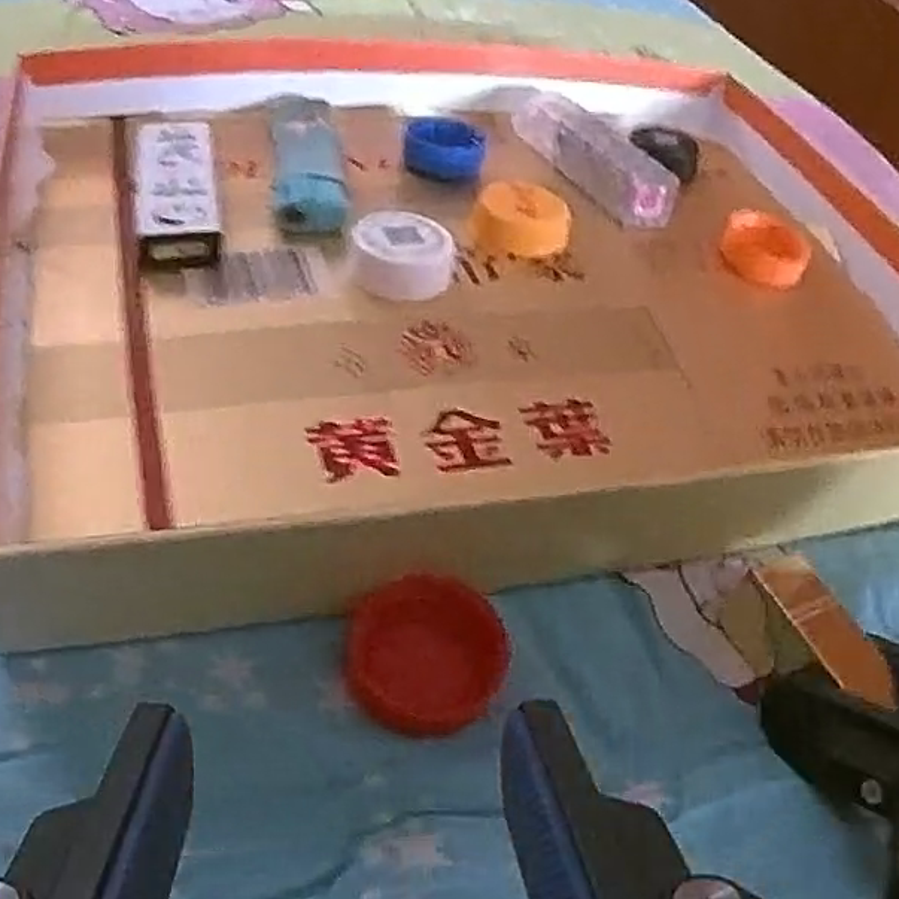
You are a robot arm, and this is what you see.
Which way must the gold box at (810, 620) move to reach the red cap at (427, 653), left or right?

left

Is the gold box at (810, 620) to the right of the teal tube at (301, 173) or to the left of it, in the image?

right

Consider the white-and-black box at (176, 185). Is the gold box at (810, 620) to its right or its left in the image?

right

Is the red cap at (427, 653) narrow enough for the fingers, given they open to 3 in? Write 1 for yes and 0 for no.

1

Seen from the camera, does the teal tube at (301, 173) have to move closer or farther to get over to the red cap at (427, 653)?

closer

